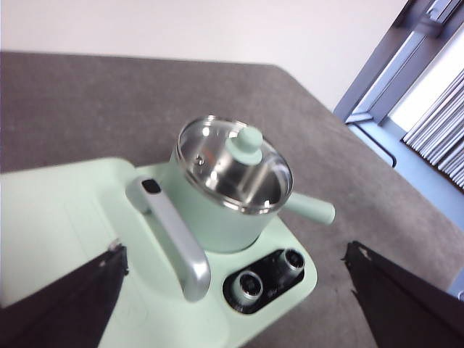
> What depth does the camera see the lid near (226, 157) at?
Roughly 390 mm.
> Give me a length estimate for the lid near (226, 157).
Roughly 152 mm.
